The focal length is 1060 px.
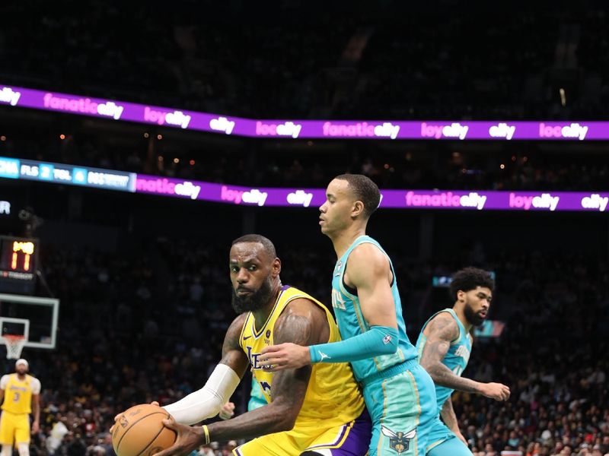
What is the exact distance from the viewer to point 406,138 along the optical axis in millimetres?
36156

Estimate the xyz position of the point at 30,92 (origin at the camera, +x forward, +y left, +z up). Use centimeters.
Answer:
(3412, 881, 437)

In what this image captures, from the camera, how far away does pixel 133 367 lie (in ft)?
95.2

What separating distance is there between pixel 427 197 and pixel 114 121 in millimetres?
11532

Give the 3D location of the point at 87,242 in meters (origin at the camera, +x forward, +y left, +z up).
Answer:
(36.47, 7.47, -0.48)

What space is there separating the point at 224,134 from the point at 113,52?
16.5 ft

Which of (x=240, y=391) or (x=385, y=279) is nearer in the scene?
(x=385, y=279)

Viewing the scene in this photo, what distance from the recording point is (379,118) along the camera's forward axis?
120ft

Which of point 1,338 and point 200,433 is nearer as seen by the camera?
point 200,433

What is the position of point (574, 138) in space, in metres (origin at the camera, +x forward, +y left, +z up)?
(34.16, -8.69, 2.88)

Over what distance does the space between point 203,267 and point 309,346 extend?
28.8 meters

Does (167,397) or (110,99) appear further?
(110,99)

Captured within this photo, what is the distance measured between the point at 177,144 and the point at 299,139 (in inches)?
202

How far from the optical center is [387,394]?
6465 mm

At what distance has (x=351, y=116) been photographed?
37.0 meters

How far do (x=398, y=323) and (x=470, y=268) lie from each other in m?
2.90

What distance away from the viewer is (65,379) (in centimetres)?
2669

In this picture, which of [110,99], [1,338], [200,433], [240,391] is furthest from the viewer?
[110,99]

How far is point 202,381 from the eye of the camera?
94.4 ft

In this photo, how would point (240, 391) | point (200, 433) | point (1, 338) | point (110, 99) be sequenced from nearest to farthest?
point (200, 433) → point (1, 338) → point (240, 391) → point (110, 99)

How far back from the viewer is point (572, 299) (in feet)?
99.5

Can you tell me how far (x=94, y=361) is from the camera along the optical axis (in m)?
28.2

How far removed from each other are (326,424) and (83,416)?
17.5 meters
